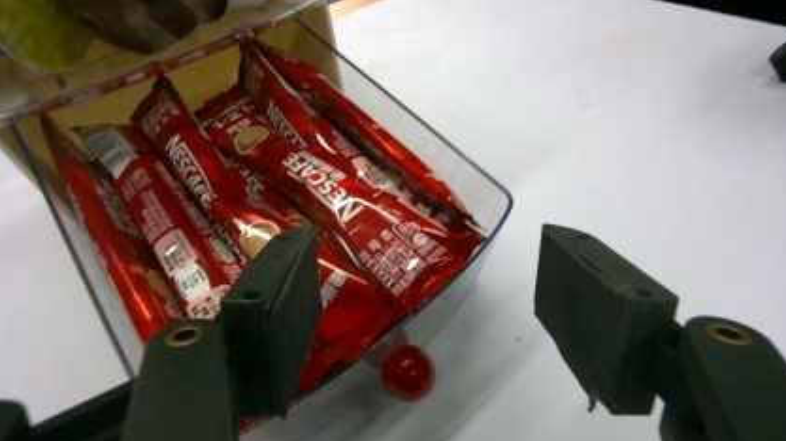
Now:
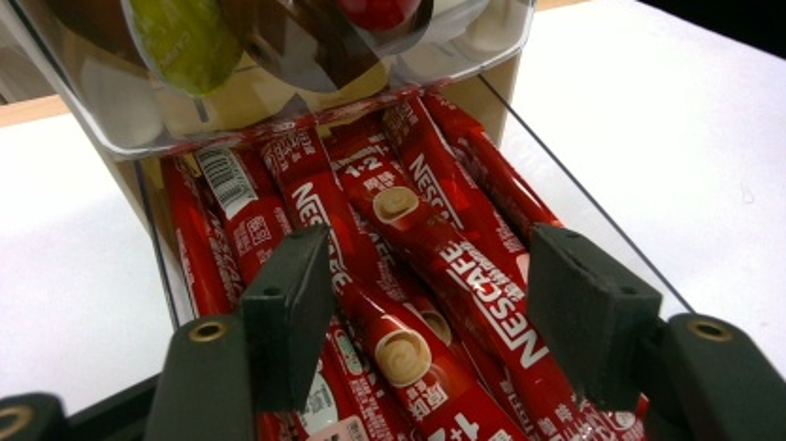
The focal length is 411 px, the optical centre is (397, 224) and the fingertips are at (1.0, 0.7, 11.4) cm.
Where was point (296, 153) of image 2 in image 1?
[165, 116]
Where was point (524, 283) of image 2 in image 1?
[358, 176]
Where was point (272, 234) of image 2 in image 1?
[151, 179]
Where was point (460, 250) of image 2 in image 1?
[297, 157]
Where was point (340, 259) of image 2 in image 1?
[207, 184]
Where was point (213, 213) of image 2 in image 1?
[105, 180]
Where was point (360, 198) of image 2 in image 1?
[226, 143]
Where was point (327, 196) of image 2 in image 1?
[193, 143]
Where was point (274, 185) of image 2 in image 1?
[153, 147]
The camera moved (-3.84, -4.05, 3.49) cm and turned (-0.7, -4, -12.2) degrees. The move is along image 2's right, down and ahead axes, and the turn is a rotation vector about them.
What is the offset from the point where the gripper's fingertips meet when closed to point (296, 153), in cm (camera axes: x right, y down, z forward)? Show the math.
Match in image 1: (165, 116)
Lens distortion: small
Without the rotation = (165, 116) rotated by (0.7, 4, 12.2) degrees = (228, 72)
Shift in y = 72 - 153 = -81 px
Pixels from centre = 72 - 224 = -152 px
Depth = (focal length * move down - pixels from centre * move ahead) / shift = (411 * (-4.05) - (-152) * 3.49) / (-81) = (-1664.55 - (-530.48)) / (-81) = -1134.07 / (-81) = 14.0 cm
Right of the camera = (x - centre x) * depth / focal length = (296 - 397) * 14.0 / 411 = -3.4 cm
Down from the camera = (y - centre y) * depth / focal length = (153 - 224) * 14.0 / 411 = -2.4 cm
Offset = (right, down, depth) - fingertips = (-3.4, -2.4, 14.0) - (1.0, 0.7, 11.4) = (-4.4, -3.1, 2.6) cm
Between the fingers? no
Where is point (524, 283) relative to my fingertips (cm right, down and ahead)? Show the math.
Match in image 1: (358, 176)
Lens distortion: small
Without the rotation = (358, 176) rotated by (0.7, 4, 12.2) degrees = (398, 167)
Shift in x = 398 - 524 = -126 px
Pixels from centre = 398 - 397 = 1 px
Depth = (focal length * move right - pixels from centre * move ahead) / shift = (411 * (-3.84) - 1 * 3.49) / (-126) = (-1578.24 - 3.49) / (-126) = -1581.73 / (-126) = 12.6 cm
Right of the camera = (x - centre x) * depth / focal length = (524 - 397) * 12.6 / 411 = 3.9 cm
Down from the camera = (y - centre y) * depth / focal length = (283 - 224) * 12.6 / 411 = 1.8 cm
Offset = (right, down, depth) - fingertips = (3.9, 1.8, 12.6) - (1.0, 0.7, 11.4) = (2.9, 1.1, 1.2) cm
Between the fingers? maybe
